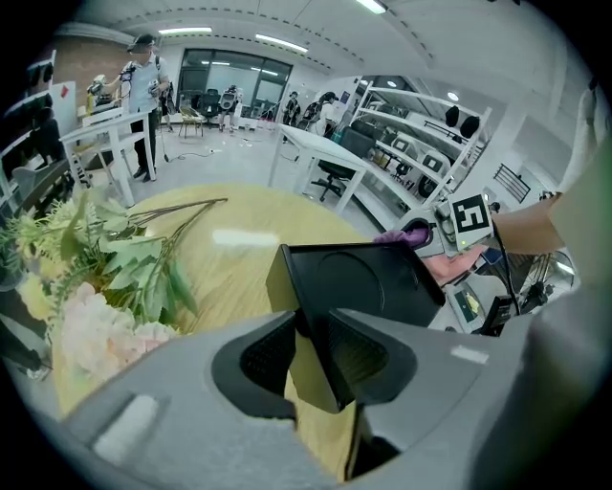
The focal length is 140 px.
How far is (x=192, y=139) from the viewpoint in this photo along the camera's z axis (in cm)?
229.4

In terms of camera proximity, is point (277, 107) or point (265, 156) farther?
point (277, 107)

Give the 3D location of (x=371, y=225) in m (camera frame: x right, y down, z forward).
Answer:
(0.978, -0.242, 2.102)

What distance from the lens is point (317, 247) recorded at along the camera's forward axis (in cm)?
14.5

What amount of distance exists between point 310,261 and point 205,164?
2486 mm

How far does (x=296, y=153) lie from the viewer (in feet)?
11.29

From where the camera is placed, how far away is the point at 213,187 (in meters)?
0.27

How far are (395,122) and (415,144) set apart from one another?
2.015 ft

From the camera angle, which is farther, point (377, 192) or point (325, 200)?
point (377, 192)

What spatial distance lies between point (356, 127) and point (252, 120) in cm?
412.1

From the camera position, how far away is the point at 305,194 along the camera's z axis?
1971mm

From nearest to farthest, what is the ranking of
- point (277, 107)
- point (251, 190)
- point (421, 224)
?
point (421, 224), point (251, 190), point (277, 107)

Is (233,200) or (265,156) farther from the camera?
(265,156)

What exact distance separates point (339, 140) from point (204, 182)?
6.534 ft

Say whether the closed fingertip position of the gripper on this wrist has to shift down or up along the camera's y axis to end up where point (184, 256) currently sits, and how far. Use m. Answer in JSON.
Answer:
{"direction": "up", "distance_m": 0.032}

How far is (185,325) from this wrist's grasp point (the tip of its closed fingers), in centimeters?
14.1

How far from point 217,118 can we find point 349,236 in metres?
5.77

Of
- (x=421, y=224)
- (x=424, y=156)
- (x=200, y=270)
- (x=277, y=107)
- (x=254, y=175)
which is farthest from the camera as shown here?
(x=277, y=107)

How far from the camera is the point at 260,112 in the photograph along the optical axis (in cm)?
394.4

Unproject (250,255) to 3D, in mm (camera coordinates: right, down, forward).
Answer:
(-84, 20, 203)

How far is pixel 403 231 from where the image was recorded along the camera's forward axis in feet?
0.84

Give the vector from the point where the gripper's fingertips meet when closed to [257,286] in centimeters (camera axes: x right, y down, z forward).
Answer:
(-7.2, 0.5, 6.7)

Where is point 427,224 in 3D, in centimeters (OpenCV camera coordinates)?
(22.4, -3.1, 22.3)

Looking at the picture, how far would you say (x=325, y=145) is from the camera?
3.142 feet

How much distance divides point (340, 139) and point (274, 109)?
4062 mm

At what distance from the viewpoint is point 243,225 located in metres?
0.24

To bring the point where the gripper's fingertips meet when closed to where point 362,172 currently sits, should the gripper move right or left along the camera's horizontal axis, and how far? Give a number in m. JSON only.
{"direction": "right", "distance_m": 0.446}
